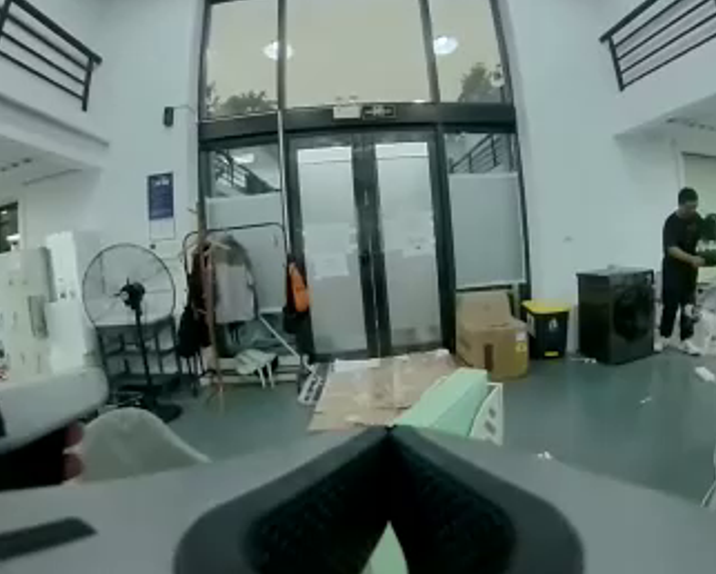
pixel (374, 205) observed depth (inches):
127.5
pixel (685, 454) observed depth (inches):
46.1
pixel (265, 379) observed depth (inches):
115.9
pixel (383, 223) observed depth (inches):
128.1
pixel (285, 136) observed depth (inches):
125.2
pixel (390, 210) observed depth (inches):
127.5
